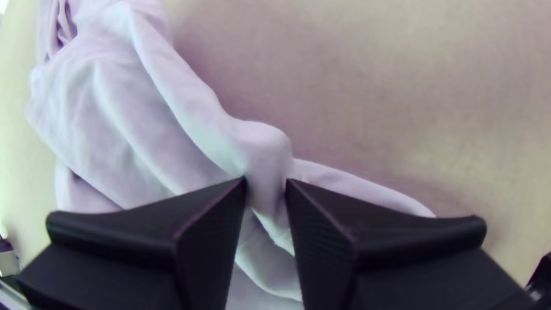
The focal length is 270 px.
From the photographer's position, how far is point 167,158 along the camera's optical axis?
4.97 inches

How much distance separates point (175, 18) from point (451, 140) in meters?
0.217

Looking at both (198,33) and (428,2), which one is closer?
(428,2)

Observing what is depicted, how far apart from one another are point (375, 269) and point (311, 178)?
0.330 ft

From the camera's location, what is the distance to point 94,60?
0.123 m

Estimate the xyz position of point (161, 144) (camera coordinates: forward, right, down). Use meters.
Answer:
(0.127, -0.057, -0.004)

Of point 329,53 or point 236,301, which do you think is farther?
point 236,301

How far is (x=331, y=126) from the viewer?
0.155 m

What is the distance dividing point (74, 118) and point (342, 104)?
0.167 m

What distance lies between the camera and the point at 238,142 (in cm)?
11.0

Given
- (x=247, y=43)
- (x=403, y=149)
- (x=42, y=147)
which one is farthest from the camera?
(x=42, y=147)

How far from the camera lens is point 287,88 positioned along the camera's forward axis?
0.528ft

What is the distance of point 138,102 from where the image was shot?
126 millimetres

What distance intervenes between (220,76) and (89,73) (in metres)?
0.088

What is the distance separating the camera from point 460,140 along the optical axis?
0.134m

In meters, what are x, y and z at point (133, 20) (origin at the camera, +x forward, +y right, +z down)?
(0.120, -0.080, -0.073)

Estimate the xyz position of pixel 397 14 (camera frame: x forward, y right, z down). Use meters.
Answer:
(0.139, 0.079, -0.086)

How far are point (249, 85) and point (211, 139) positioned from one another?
6.8 cm

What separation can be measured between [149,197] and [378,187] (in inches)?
4.95

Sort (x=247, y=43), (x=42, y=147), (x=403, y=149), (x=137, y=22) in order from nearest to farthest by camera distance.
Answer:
1. (x=137, y=22)
2. (x=403, y=149)
3. (x=247, y=43)
4. (x=42, y=147)

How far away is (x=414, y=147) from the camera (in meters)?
0.143

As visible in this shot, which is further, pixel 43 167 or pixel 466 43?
pixel 43 167

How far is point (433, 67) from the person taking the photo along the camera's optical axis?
0.445ft
